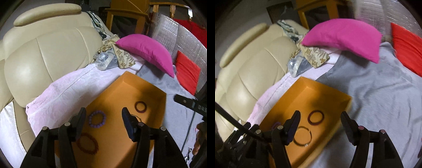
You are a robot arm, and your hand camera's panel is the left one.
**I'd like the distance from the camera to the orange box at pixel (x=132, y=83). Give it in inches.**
Somewhere near 12.9 inches.

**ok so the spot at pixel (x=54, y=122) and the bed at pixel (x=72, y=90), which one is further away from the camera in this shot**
The bed at pixel (x=72, y=90), I'd say.

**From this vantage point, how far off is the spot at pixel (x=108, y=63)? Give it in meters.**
It's 0.424 meters away.

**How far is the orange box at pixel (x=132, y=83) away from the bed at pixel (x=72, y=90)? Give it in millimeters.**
I get 251 millimeters.

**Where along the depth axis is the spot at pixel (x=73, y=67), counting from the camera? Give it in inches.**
Around 14.4 inches.

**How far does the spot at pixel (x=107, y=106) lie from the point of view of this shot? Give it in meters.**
I'd say 0.260 meters.

